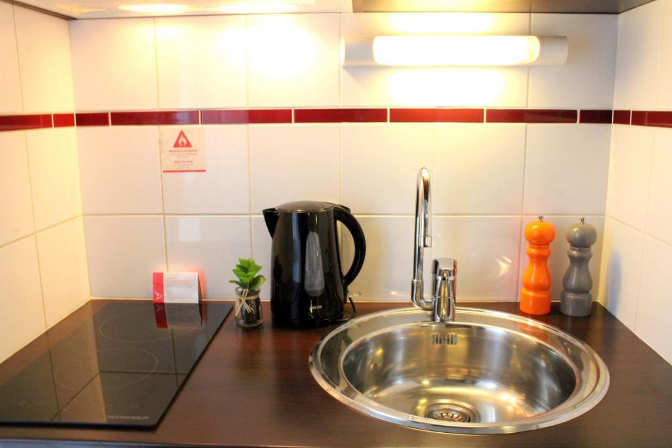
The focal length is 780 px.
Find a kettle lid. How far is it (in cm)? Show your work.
Position in the image: (304, 206)
Edge pixels: (276, 207), (333, 205)
Size in the image = √((333 − 276)² + (207 − 205)²) = 57 px
Physical size ≈ 10.9 cm
Depth = focal length × physical size ÷ size in the image = 780 × 10.9 ÷ 57 = 149.2 cm
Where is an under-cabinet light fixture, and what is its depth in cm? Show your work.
Position in the image: (453, 51)
Edge pixels: (340, 51), (566, 49)
Size in the image = √((566 − 340)² + (51 − 49)²) = 226 px
Physical size ≈ 43.0 cm
Depth = focal length × physical size ÷ size in the image = 780 × 43.0 ÷ 226 = 148.4 cm
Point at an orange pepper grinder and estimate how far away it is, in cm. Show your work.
Position in the image: (537, 269)
Edge pixels: (534, 313), (541, 215)
Size in the image = √((541 − 534)² + (313 − 215)²) = 98 px
Physical size ≈ 19.8 cm
Depth = focal length × physical size ÷ size in the image = 780 × 19.8 ÷ 98 = 157.6 cm
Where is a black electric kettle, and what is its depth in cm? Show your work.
Position in the image: (310, 262)
Edge pixels: (308, 326), (312, 201)
Size in the image = √((312 − 308)² + (326 − 201)²) = 125 px
Physical size ≈ 24.0 cm
Depth = focal length × physical size ÷ size in the image = 780 × 24.0 ÷ 125 = 149.8 cm
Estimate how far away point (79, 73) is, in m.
1.607
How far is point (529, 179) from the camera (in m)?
1.600
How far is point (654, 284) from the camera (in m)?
1.404
